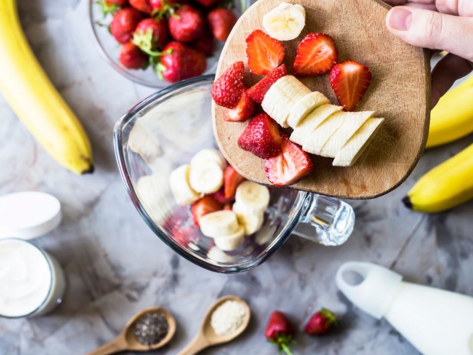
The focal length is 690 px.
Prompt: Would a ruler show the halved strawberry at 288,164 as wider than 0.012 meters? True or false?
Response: True.

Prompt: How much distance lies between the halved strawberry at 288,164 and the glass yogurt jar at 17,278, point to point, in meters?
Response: Approximately 0.250 meters.

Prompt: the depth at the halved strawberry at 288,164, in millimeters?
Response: Approximately 441 millimeters.

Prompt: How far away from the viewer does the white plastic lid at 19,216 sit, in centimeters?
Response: Approximately 55.3 centimeters.

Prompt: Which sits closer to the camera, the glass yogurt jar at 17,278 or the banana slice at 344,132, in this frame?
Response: The banana slice.

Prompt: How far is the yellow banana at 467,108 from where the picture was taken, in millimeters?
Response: Approximately 539 millimeters.

